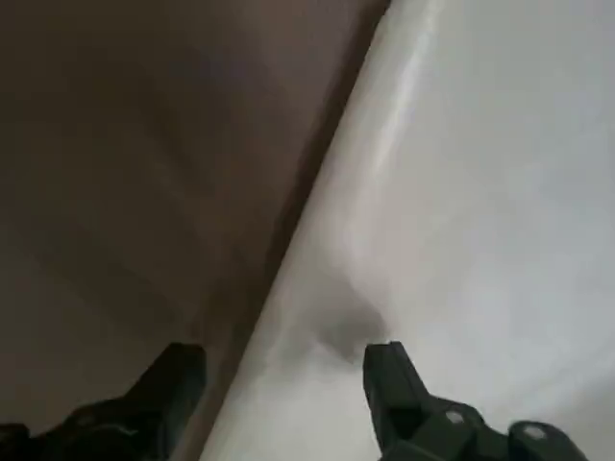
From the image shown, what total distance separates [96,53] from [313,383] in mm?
148

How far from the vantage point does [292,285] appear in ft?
0.474

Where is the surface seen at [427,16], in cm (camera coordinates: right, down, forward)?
(3.6, -6.8, 11.4)

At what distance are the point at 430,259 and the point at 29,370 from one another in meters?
0.170

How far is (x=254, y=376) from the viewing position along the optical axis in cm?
16.0

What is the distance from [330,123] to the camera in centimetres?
12.8

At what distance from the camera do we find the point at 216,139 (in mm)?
125

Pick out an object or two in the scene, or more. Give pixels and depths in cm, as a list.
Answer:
- tablecloth [480,192]: 14.1 cm

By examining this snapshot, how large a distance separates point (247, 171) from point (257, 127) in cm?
1.6

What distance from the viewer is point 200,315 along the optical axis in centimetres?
15.2

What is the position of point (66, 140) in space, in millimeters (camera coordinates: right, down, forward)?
(-78, -30, 118)

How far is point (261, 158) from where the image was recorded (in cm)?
12.9

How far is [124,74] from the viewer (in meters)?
0.113

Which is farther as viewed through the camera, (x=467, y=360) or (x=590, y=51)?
(x=467, y=360)

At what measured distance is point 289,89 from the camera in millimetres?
121

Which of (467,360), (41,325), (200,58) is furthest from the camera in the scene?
(467,360)

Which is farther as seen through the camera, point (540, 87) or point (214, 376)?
point (214, 376)
